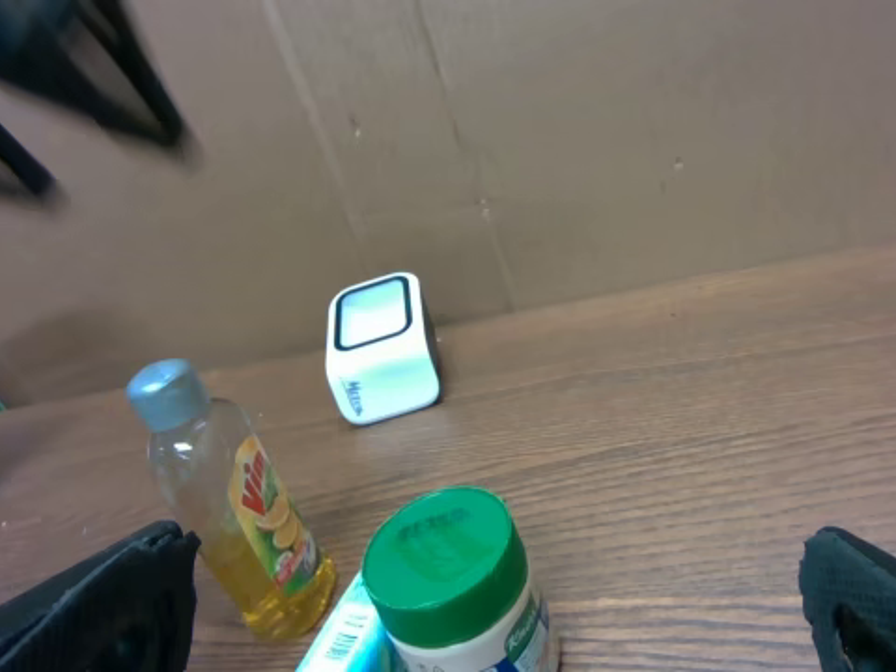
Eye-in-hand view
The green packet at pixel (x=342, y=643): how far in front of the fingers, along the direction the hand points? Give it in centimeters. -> approximately 11.0 centimeters
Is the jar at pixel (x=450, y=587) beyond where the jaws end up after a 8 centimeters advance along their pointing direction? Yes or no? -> yes
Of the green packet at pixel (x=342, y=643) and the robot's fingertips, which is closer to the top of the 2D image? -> the robot's fingertips
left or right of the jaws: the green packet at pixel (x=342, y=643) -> left
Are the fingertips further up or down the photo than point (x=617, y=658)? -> up
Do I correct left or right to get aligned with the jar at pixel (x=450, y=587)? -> left
